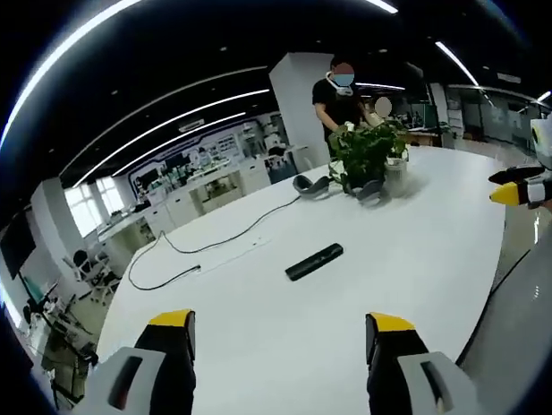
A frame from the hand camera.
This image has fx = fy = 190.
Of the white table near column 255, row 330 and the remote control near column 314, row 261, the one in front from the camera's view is the white table.
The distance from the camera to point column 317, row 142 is 2865mm.
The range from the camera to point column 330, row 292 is 336mm.
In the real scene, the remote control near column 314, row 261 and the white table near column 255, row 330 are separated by 208mm, point to point.
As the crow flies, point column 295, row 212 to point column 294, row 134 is 2979mm.
